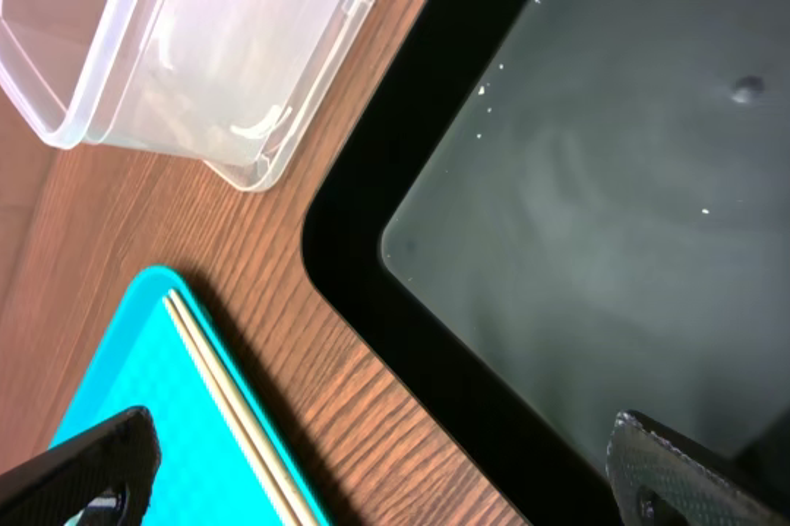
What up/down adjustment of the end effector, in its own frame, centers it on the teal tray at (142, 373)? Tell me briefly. It's 0.136m down in the gripper's frame.
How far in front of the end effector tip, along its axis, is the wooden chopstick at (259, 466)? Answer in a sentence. The forward offset of the wooden chopstick at (259, 466) from the gripper's fingertips along the gripper's pointing direction is 0.106m.
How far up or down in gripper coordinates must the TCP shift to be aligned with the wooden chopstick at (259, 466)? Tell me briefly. It's 0.127m down in the gripper's frame.
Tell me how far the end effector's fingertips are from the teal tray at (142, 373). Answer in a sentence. From the end effector fingertips to the teal tray at (142, 373) it is 0.289m.
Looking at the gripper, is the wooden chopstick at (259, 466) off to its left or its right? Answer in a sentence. To line up with the wooden chopstick at (259, 466), the gripper must shift left.
